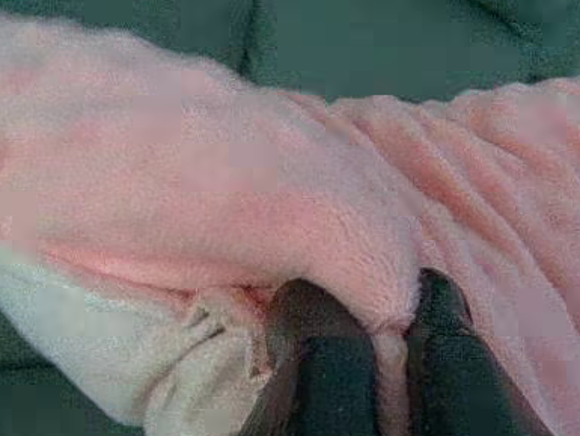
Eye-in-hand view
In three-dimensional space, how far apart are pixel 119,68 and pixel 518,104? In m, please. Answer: 0.105 m
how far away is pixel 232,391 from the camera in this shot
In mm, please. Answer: 106 mm
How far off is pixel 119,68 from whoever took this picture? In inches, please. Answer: 5.2 in
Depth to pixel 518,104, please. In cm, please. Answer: 16.9 cm
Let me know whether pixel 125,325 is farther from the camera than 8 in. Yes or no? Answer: no
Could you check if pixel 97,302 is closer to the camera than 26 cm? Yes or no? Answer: yes
